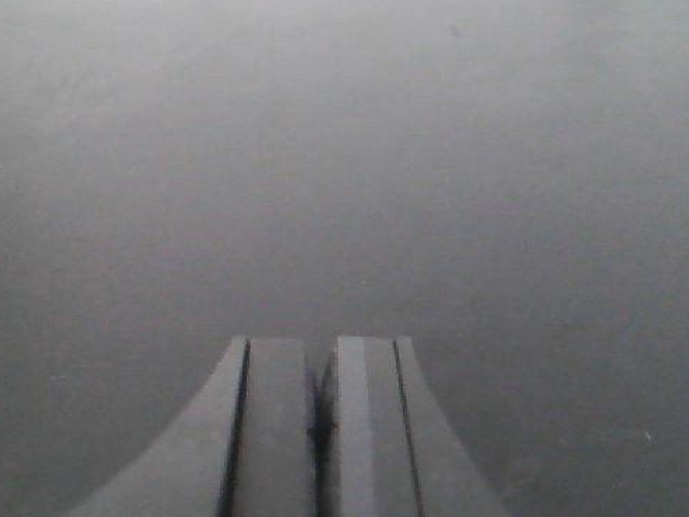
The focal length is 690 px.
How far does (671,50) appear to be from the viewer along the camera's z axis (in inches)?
20.50

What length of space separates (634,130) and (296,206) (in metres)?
0.217

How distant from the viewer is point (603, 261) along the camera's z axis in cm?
33.8

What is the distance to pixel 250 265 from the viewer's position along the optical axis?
349 millimetres

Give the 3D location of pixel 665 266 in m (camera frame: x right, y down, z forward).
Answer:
(0.150, 0.004, 0.333)

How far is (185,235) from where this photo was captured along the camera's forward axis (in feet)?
1.221

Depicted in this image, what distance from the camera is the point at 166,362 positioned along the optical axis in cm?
29.9

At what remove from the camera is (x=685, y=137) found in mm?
425

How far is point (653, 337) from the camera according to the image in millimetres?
297

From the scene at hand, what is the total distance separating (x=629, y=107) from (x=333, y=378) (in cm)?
41.5

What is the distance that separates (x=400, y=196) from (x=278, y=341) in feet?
0.932

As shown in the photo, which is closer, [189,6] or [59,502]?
[59,502]

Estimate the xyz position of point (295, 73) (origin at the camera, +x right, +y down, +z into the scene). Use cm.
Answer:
(-3.8, -14.4, 53.3)

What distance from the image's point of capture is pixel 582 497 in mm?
240

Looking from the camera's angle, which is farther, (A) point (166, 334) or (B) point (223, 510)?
(A) point (166, 334)

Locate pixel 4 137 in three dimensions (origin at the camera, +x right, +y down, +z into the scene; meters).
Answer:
(-0.233, -0.083, 0.470)

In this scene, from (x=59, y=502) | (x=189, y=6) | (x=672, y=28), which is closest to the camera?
(x=59, y=502)

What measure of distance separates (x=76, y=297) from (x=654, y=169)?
1.045ft

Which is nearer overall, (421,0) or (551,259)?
(551,259)

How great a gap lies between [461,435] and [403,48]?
0.379 m

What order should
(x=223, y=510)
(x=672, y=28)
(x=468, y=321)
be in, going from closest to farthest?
1. (x=223, y=510)
2. (x=468, y=321)
3. (x=672, y=28)

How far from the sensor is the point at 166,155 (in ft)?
1.449

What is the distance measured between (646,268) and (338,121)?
0.220m
